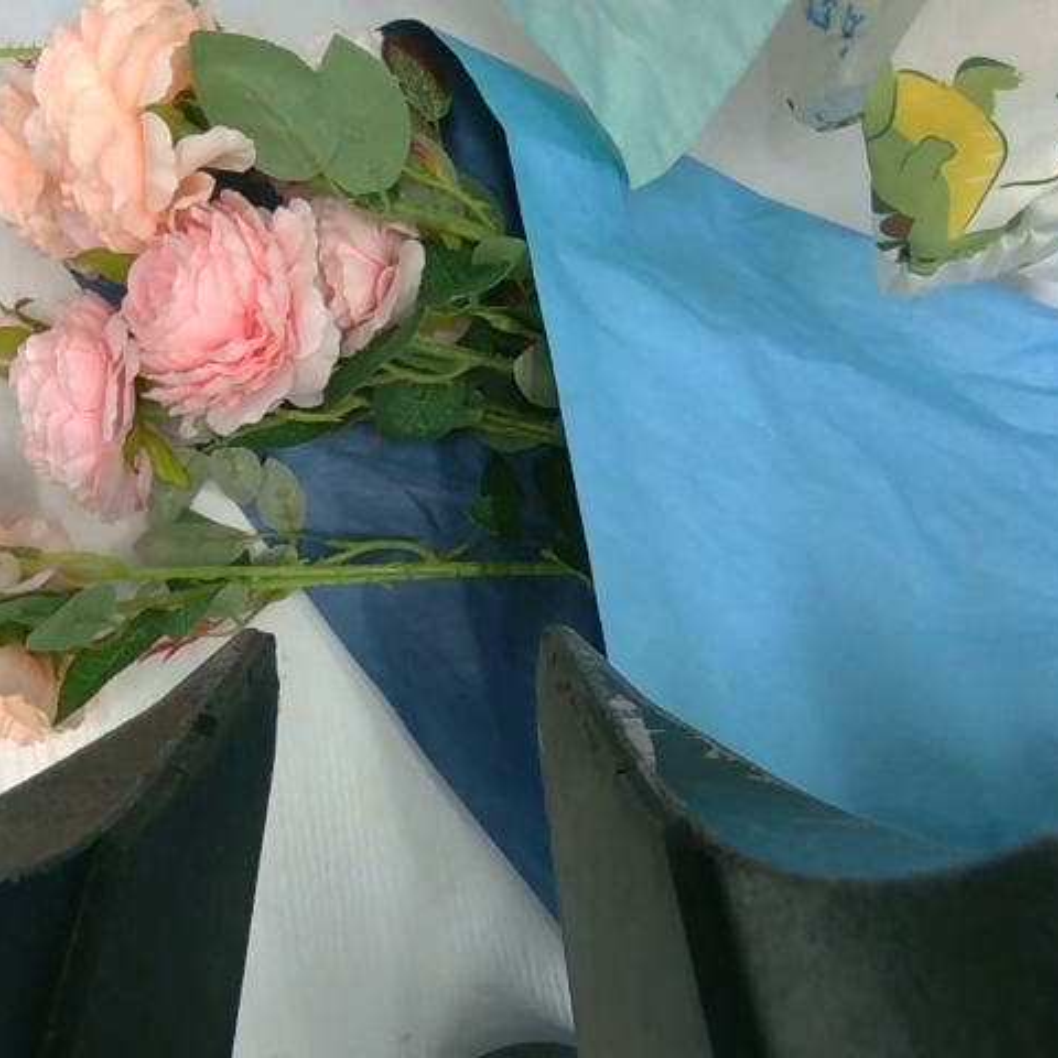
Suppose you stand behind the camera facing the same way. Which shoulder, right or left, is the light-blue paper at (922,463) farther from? left
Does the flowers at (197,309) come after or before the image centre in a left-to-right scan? before
